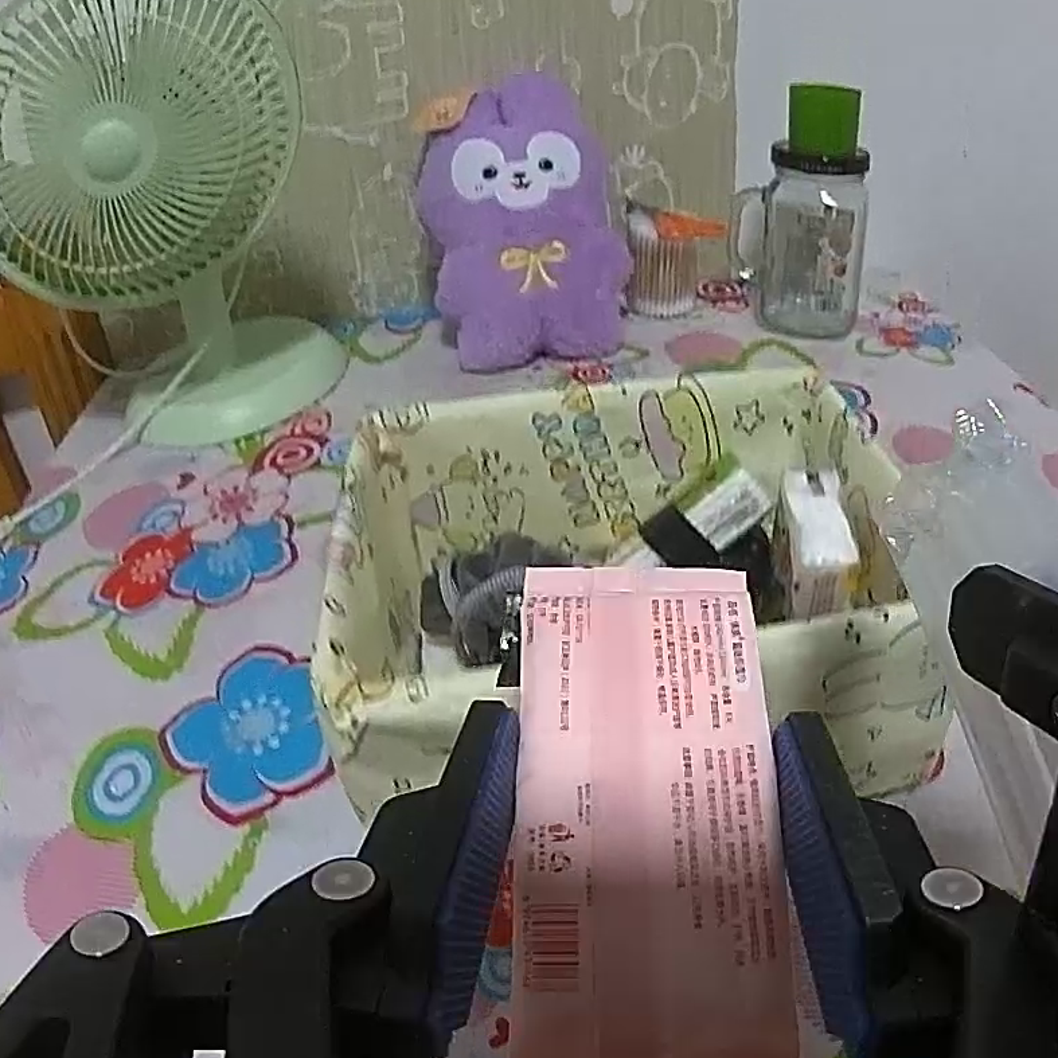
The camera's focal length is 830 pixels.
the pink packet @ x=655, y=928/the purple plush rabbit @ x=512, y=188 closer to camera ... the pink packet
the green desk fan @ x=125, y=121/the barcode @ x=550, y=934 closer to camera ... the barcode
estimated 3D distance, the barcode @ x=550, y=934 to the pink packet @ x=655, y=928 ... 1.4 cm
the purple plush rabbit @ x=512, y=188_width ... 12.2 cm
